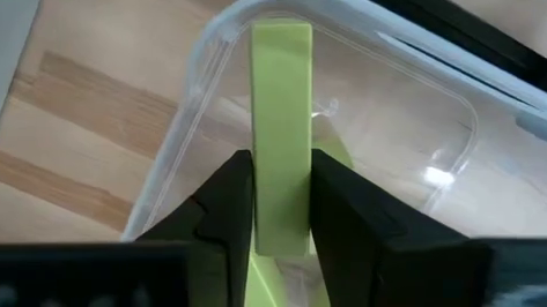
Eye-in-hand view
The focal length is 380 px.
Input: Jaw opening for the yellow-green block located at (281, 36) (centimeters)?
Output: 1.3
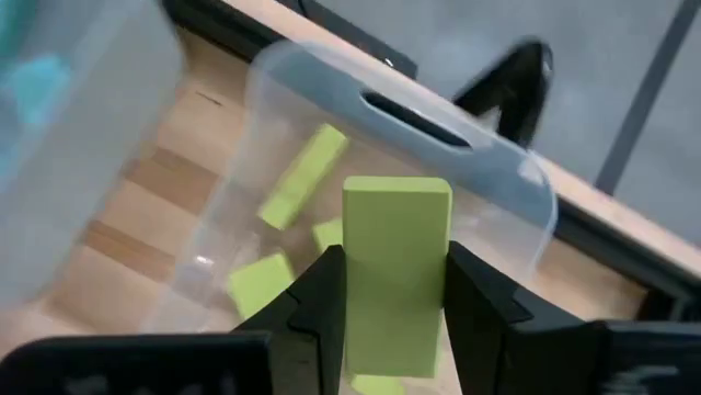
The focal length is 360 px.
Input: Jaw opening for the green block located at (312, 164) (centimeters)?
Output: 1.7
